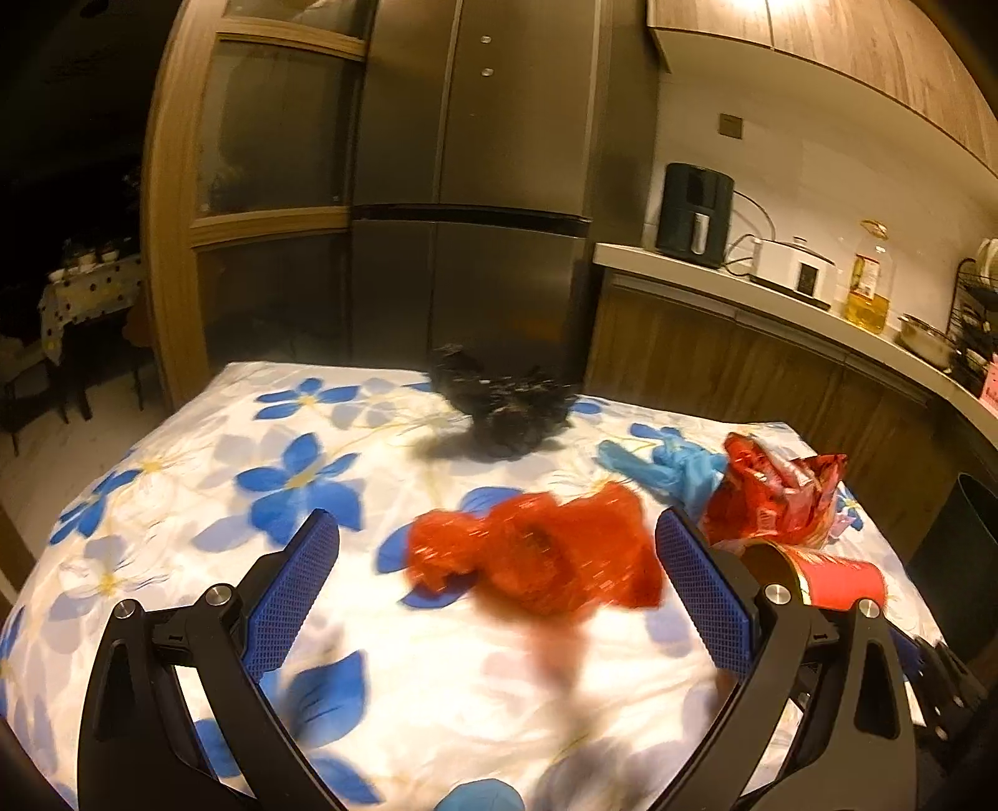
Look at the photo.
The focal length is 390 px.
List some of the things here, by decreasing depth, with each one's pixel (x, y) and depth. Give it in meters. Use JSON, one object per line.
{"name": "black air fryer", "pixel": [694, 221], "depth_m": 0.878}
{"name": "white rice cooker", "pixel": [794, 269], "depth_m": 0.742}
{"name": "stainless steel refrigerator", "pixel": [498, 141], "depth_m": 0.691}
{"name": "black plastic bag", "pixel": [511, 417], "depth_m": 0.279}
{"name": "blue plastic bag", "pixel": [680, 471], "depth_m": 0.254}
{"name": "red plastic bag", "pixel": [762, 493], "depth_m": 0.175}
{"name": "red plastic bag", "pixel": [548, 557], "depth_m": 0.145}

